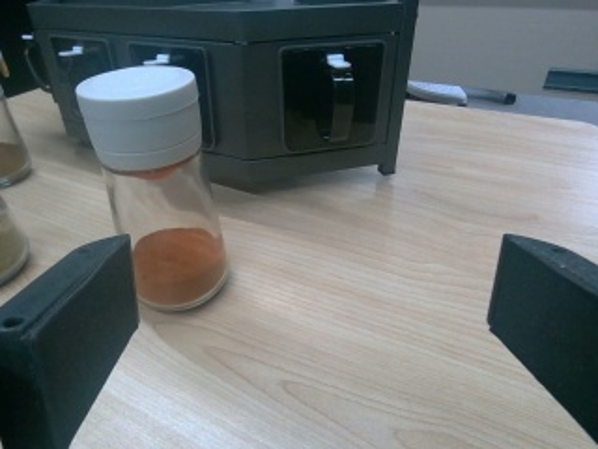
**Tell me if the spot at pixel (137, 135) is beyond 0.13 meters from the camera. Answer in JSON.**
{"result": true}

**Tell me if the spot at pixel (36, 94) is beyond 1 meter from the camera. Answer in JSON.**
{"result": false}

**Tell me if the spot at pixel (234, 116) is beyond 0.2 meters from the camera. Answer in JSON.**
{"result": true}

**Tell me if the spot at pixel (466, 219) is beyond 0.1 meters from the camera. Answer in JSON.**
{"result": true}

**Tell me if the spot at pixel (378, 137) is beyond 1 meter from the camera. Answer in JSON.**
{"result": false}

